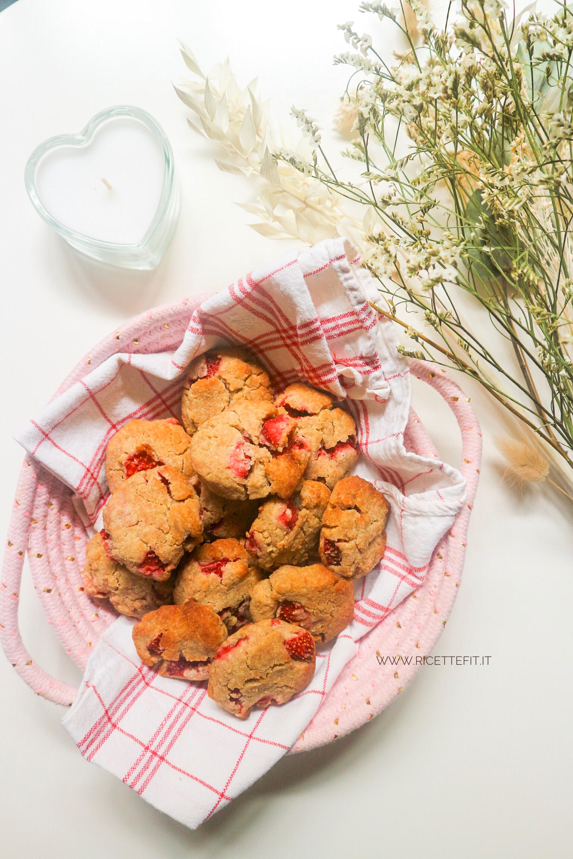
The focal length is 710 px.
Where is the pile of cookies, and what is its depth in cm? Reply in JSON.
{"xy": [235, 532], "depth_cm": 39.5}
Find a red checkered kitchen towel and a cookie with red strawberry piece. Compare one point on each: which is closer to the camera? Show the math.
Red checkered kitchen towel: at (146, 386), depth: about 39.8 cm
Cookie with red strawberry piece: at (250, 452), depth: about 35.2 cm
Comparison: 35.2 < 39.8
Closer to the camera: cookie with red strawberry piece
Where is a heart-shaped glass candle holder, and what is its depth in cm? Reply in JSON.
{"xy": [108, 188], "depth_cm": 43.0}
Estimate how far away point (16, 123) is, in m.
0.457
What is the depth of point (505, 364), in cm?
43.1
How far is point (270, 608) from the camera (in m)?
0.372
